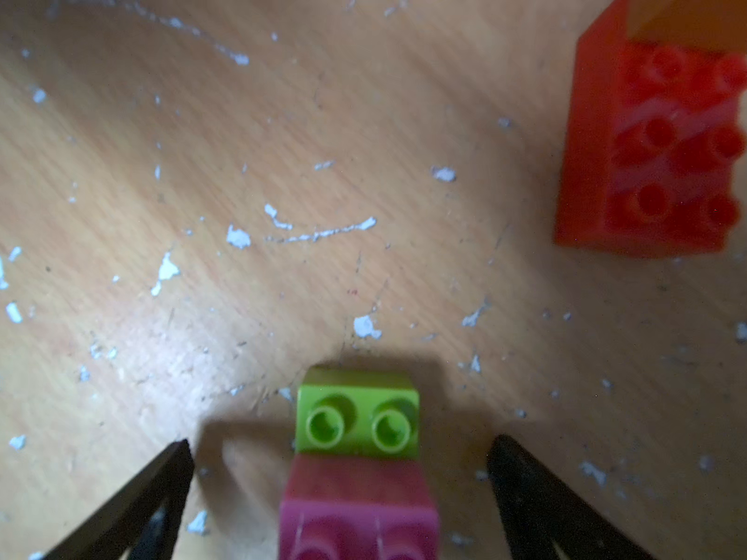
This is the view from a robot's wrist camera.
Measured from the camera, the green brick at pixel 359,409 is 8.5 centimetres away.
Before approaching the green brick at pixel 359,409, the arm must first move 0.7 centimetres right and 2.0 centimetres up.
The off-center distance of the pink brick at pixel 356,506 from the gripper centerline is 0.6 centimetres right.
